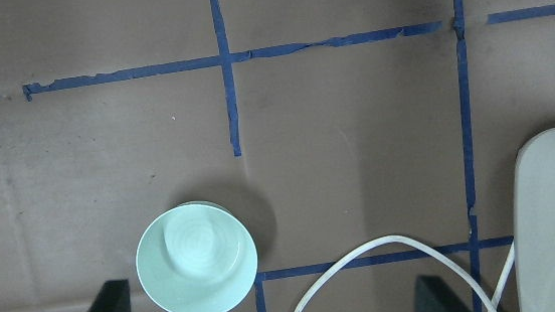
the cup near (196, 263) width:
11.8 cm
